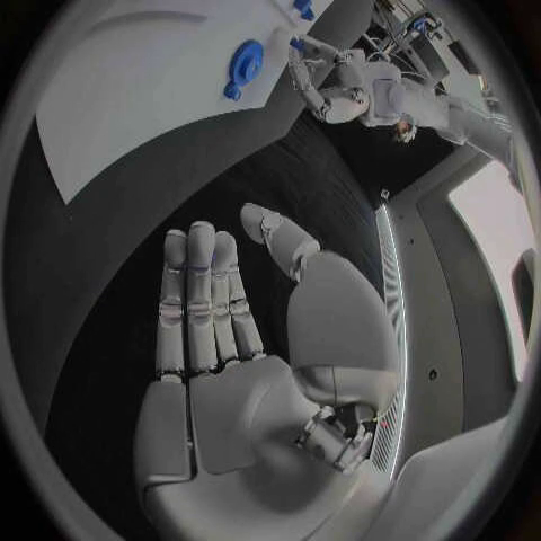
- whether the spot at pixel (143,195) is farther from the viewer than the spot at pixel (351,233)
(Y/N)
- N
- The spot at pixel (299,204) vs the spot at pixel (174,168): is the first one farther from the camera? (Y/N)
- Y
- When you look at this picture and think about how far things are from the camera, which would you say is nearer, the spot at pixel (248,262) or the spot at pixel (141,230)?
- the spot at pixel (141,230)
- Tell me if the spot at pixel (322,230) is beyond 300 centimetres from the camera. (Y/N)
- N
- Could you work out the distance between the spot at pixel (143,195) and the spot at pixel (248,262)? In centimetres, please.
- 48.3 centimetres
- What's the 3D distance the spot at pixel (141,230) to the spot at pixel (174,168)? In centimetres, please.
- 10.7 centimetres
